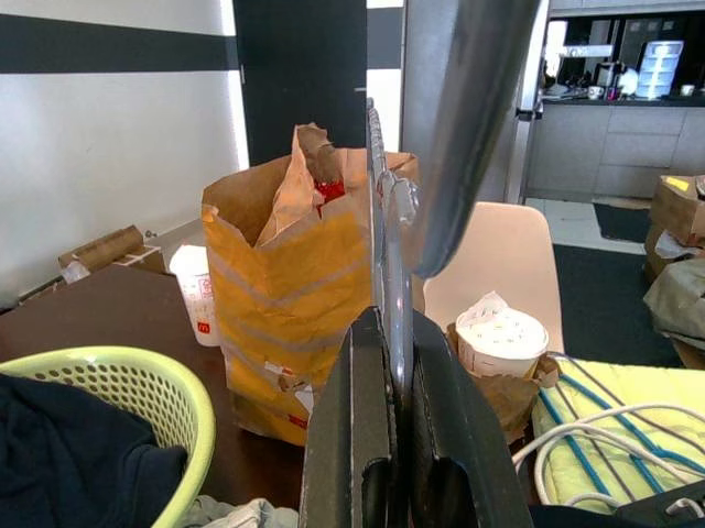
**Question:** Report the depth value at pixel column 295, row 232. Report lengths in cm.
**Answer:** I'd estimate 30 cm.

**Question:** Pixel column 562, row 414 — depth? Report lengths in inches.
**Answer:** The depth is 17 in.

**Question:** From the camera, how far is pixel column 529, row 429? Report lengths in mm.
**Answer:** About 446 mm from the camera.

